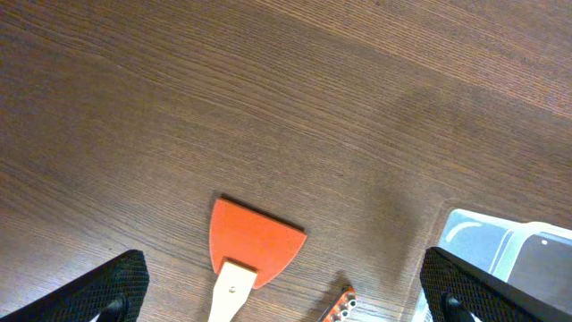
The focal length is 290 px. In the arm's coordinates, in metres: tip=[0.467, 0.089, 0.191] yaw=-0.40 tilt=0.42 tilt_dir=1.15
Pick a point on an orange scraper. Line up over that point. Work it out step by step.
Orange scraper: pixel (256, 244)
Going straight down, the gripper lands at: (284, 187)
Gap right in the picture: about -0.027 m
Gap up in the picture: about -0.057 m
Picture right, in the arm's axes = (cos(yaw), sin(yaw)) = (cos(-0.40), sin(-0.40)) = (0.921, -0.389)
Picture up, in the arm's axes = (-sin(yaw), cos(yaw)) = (0.389, 0.921)
Move = gap right * picture right + gap up * picture up = -0.027 * (0.921, -0.389) + (-0.057) * (0.389, 0.921) = (-0.047, -0.042) m
Goal = tip + move = (0.467, 0.089) + (-0.047, -0.042) = (0.420, 0.047) m
Length of the move = sqrt((-0.047)^2 + (-0.042)^2) = 0.063 m
Lined up already (within 0.02 m)? 0.063 >= 0.02, so no
